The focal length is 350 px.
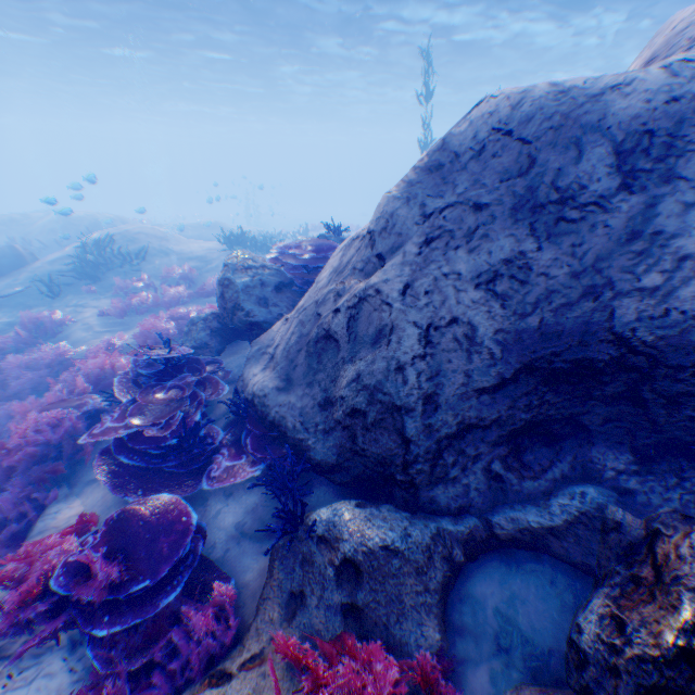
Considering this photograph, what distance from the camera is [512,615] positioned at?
9.85 feet

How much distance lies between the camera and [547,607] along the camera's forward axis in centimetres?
302

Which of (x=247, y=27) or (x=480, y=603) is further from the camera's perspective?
(x=247, y=27)

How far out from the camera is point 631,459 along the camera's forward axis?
3459mm

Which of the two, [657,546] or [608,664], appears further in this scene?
[657,546]

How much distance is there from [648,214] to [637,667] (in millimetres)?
3426

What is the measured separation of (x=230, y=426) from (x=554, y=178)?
5093 millimetres

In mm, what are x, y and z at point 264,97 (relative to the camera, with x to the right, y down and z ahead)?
(-8636, -26021, 36125)

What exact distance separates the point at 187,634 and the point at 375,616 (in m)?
1.68

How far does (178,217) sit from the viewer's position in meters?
46.7

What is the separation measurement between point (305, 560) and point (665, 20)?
93.9 feet

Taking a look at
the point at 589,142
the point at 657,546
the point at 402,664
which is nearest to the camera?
the point at 657,546

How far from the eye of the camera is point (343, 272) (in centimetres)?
468

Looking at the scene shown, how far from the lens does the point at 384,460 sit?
3.74 m

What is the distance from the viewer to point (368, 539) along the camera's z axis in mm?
3180

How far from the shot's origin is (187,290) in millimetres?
11891

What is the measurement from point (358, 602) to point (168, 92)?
45987mm

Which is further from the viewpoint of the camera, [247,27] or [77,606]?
[247,27]

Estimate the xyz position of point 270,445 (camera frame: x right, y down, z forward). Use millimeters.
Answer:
(-1019, 1308, 4625)

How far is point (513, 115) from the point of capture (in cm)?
386

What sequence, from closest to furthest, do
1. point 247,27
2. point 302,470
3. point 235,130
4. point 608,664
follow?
point 608,664
point 302,470
point 247,27
point 235,130

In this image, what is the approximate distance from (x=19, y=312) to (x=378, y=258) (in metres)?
12.7

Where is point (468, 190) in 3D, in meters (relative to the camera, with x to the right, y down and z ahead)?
(1.37, -1.77, 3.92)
